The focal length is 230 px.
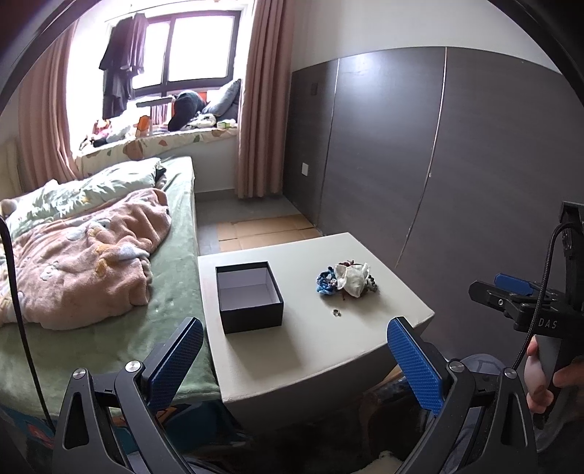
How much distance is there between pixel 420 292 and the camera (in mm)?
824

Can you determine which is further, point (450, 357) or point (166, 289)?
point (450, 357)

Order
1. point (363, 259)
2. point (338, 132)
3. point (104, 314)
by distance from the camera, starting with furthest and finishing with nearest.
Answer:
1. point (338, 132)
2. point (363, 259)
3. point (104, 314)

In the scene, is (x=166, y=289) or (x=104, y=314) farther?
(x=166, y=289)

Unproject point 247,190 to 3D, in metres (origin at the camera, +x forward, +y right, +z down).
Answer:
(1.829, -0.392, -0.536)

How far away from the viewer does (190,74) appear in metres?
1.781

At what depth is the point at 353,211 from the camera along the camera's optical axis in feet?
3.858

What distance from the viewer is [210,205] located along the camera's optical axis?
1800 millimetres

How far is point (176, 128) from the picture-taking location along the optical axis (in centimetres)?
154.2

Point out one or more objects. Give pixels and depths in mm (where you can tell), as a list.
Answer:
- pink blanket (87, 263)
- table (299, 350): 340 mm
- small ring (336, 312)
- open black box (249, 296): 427 mm

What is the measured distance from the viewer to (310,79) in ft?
4.102

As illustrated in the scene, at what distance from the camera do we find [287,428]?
0.541 metres

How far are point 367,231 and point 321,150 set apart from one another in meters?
0.641

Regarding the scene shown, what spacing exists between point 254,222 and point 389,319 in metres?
1.343

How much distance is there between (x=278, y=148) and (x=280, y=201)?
0.474 m

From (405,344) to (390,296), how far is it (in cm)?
40.3

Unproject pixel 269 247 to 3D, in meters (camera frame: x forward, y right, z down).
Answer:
(0.579, -0.062, -0.017)

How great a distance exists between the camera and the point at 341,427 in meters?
0.549
